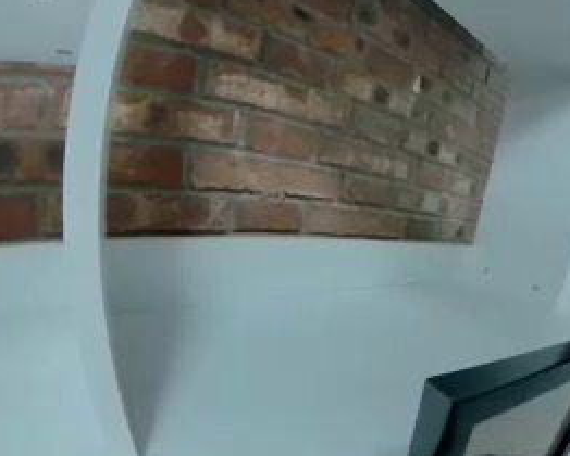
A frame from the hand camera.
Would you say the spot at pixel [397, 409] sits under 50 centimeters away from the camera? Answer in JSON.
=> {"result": true}
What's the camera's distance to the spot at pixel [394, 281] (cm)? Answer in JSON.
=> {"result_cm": 55.8}
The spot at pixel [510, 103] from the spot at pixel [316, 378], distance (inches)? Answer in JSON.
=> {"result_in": 28.1}
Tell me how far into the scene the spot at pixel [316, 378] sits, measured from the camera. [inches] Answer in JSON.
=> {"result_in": 10.7}
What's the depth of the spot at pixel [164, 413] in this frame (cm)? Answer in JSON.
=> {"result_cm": 22.3}
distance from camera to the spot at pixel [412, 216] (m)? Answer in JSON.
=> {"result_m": 0.677}
